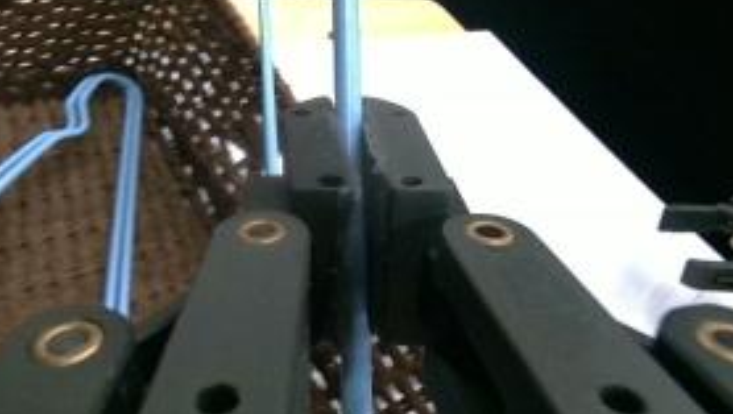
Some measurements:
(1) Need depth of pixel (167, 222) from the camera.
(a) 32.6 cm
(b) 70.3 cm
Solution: a
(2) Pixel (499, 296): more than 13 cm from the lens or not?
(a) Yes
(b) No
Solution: b
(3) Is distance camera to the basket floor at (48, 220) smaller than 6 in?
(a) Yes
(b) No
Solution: b
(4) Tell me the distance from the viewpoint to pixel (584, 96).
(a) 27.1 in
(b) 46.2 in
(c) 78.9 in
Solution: b
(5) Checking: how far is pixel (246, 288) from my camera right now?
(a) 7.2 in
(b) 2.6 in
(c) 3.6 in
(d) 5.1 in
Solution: b
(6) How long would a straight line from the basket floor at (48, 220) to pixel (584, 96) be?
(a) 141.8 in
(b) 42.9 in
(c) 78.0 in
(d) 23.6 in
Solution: b
